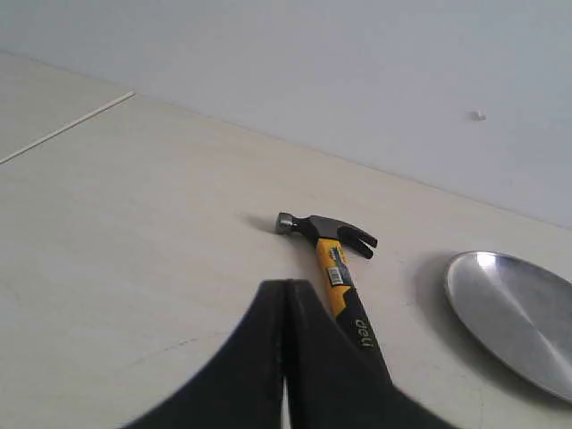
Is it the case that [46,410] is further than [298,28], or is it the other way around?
[298,28]

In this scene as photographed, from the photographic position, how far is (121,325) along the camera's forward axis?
32.9 centimetres

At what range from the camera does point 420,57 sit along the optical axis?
60.4 centimetres

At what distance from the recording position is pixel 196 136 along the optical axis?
63.8cm

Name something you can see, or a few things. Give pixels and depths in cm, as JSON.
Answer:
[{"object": "desk", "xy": [135, 267], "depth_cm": 38.4}, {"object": "hammer", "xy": [332, 265], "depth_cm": 42.0}]

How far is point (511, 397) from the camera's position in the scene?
0.361 m

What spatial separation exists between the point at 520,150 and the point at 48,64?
747 millimetres

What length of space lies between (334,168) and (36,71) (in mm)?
487

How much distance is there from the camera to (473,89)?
0.611 meters

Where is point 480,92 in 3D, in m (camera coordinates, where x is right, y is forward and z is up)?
(0.270, 0.611, 0.141)

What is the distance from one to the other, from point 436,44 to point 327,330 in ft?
1.921

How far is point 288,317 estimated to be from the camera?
0.096m

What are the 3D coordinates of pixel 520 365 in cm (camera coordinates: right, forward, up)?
(20.8, 39.2, -15.0)

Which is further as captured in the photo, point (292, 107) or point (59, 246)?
point (292, 107)

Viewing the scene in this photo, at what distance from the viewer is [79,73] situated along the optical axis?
2.386ft

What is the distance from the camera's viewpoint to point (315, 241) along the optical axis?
1.507ft

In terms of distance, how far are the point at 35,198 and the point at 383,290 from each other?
0.352 metres

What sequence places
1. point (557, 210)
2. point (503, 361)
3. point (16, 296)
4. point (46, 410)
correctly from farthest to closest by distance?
point (557, 210) → point (503, 361) → point (16, 296) → point (46, 410)
